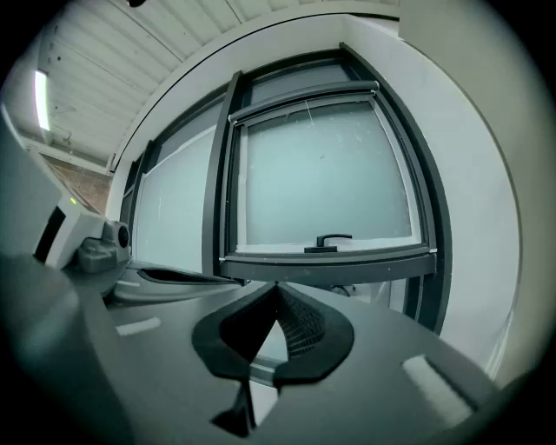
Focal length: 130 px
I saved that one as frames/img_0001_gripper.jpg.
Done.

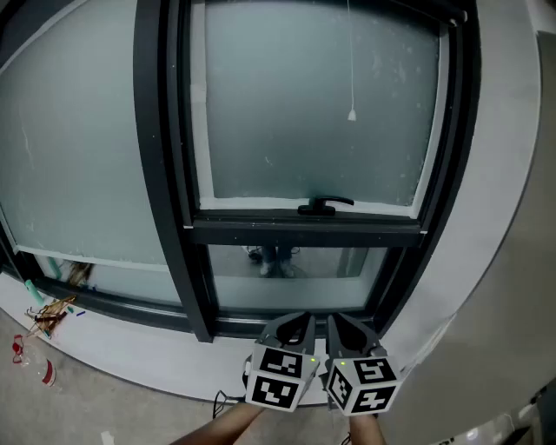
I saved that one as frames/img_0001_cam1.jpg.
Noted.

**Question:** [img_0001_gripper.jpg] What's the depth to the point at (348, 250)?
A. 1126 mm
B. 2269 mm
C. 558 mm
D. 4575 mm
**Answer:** C

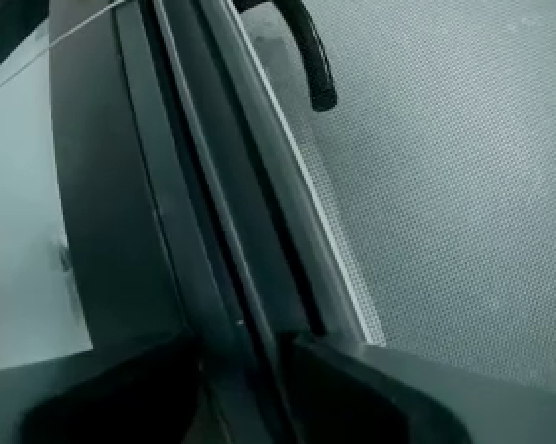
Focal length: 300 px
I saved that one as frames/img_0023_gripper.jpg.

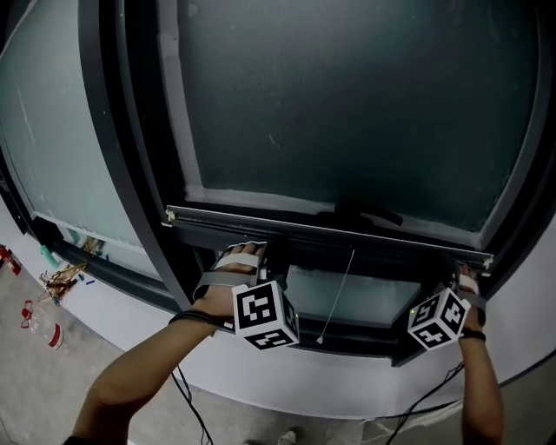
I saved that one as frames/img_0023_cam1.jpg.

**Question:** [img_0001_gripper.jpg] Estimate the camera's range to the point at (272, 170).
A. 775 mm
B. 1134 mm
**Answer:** A

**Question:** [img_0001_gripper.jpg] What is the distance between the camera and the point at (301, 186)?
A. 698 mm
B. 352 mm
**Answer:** A

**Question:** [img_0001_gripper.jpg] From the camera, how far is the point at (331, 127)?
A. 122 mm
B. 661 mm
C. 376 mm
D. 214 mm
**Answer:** B

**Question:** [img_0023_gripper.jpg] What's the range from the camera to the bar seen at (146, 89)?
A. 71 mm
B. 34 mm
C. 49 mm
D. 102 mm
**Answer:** D

